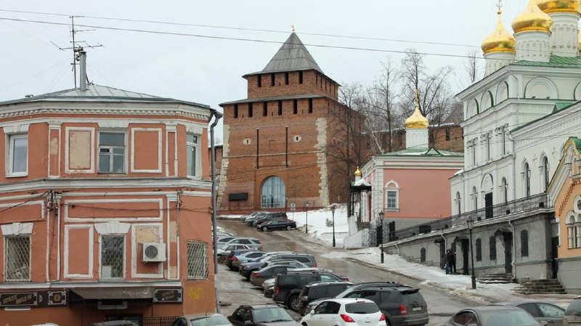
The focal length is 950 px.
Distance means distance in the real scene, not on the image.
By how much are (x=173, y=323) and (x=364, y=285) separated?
23.2ft

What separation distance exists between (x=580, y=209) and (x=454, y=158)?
32.1m

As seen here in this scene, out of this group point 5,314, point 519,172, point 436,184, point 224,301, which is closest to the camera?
point 5,314

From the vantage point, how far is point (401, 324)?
2648 cm

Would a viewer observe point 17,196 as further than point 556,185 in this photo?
No

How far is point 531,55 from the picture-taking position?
5284cm

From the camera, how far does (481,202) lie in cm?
5550

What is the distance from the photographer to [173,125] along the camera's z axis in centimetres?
2816

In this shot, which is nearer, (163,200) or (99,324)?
(99,324)

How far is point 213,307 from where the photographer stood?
29.0 metres

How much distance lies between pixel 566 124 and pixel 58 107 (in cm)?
2567

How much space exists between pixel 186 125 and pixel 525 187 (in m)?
25.8

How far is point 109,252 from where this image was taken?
27.7 metres

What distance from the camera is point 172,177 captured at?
2791cm

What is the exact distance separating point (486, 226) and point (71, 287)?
2352cm

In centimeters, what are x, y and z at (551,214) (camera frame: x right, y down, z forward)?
(1066, 210, 3891)

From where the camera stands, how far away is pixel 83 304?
27281 millimetres

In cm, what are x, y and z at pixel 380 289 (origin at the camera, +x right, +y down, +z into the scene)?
(259, 361, 2727)

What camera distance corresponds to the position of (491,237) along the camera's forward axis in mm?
44406

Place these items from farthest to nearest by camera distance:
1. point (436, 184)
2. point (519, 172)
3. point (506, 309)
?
1. point (436, 184)
2. point (519, 172)
3. point (506, 309)

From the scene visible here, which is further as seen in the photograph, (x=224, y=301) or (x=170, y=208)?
(x=224, y=301)

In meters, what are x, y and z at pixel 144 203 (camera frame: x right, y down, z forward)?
(-4.26, 1.19, 27.86)

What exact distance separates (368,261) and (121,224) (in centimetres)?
2940
